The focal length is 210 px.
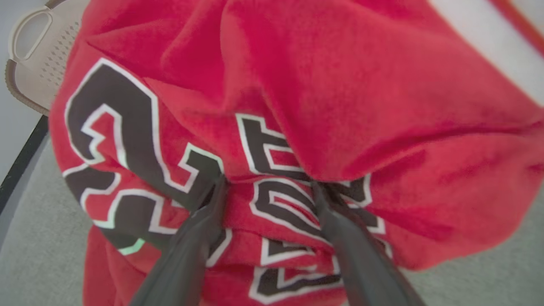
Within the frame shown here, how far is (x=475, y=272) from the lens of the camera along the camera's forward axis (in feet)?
0.331

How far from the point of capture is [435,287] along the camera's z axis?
100 mm

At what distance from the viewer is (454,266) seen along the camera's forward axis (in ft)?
0.332

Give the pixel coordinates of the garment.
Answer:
(340, 106)

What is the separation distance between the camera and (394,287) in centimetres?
5.2

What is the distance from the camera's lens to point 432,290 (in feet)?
0.328

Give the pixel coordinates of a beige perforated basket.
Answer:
[33, 51]

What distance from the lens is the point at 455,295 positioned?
0.099 m

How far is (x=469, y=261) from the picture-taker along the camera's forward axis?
102mm
